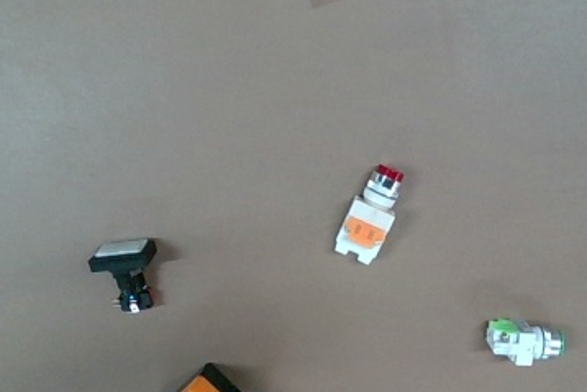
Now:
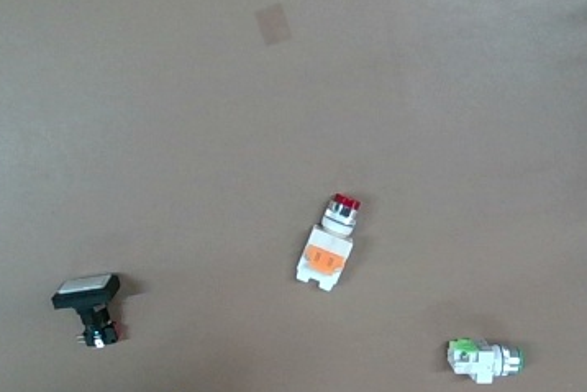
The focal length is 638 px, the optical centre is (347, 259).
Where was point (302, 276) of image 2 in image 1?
[341, 248]
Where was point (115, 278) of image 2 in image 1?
[152, 243]
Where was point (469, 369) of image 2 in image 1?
[509, 351]
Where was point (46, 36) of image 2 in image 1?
out of view
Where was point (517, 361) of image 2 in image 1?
[558, 344]
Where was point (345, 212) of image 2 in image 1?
[387, 184]
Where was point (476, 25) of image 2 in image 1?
out of view
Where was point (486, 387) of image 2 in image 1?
[525, 370]
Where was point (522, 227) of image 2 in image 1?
[571, 206]
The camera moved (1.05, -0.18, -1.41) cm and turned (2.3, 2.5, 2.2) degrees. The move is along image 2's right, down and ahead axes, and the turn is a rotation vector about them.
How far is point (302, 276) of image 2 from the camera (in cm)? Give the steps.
In image 1: (341, 248)
Lens distortion: small
Corrected for the turn = (341, 248) rotated by (-2.3, -2.5, -2.2) degrees = (313, 274)
Parallax in x = 313 - 302 = 11 px
Pixels from centre = 313 - 347 = -34 px
Depth = (focal length * move right - pixels from centre * move ahead) / parallax = (638 * 1.05 - (-34) * (-1.41)) / 11 = (669.9 - 47.94) / 11 = 621.96 / 11 = 56.5 cm
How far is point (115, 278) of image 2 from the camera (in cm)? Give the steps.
In image 1: (152, 243)
Lens distortion: small
Corrected for the turn = (152, 243) rotated by (-2.3, -2.5, -2.2) degrees = (121, 277)
Parallax in x = 121 - 115 = 6 px, too small to triangulate
Depth by eye: about 56.6 cm
